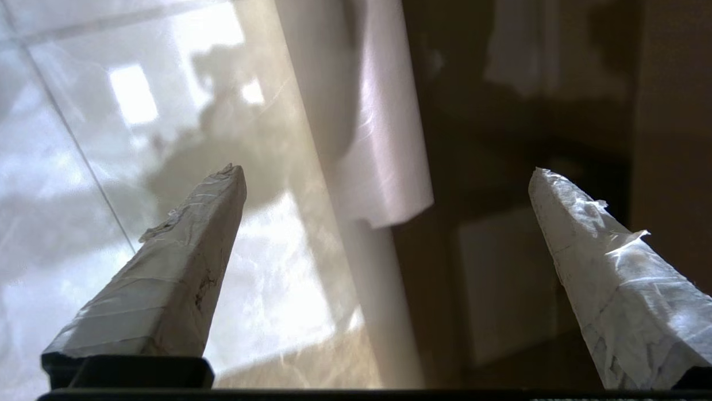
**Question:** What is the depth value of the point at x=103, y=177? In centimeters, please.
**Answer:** about 52.7 centimeters

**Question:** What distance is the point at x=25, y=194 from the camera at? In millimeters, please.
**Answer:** about 512 millimeters

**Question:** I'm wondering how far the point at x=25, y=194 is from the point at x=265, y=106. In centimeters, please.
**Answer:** about 34.8 centimeters

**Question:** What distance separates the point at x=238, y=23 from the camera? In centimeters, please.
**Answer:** about 50.3 centimeters

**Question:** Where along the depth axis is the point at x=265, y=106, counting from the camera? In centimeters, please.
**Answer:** about 54.6 centimeters

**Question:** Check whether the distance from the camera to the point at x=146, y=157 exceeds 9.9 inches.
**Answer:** yep

